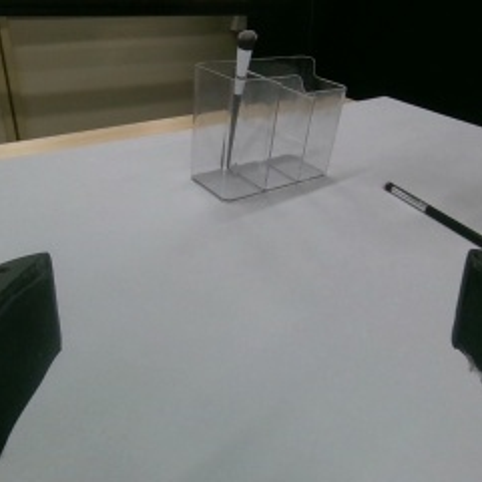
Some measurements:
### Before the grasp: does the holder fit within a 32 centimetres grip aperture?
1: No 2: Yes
2: Yes

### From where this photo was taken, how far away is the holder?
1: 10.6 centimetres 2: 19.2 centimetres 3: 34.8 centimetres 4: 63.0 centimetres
3: 34.8 centimetres

